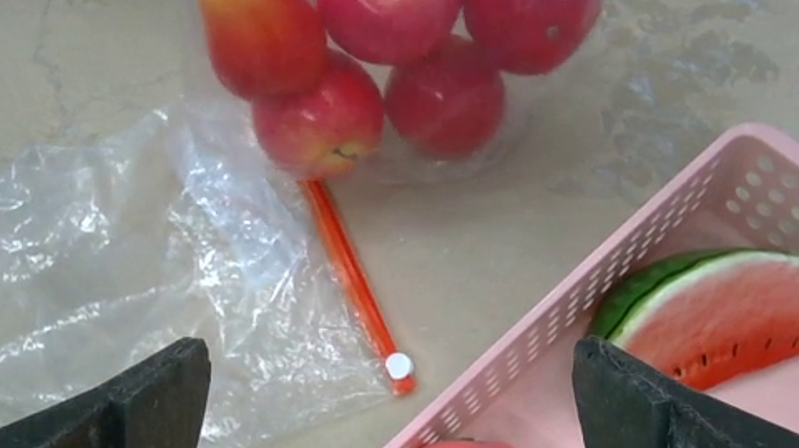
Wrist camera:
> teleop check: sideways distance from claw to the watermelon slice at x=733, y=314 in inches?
right: 7
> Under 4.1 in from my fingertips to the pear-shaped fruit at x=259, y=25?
No.
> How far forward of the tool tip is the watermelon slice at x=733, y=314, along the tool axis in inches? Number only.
5
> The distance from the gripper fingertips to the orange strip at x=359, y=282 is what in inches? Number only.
11
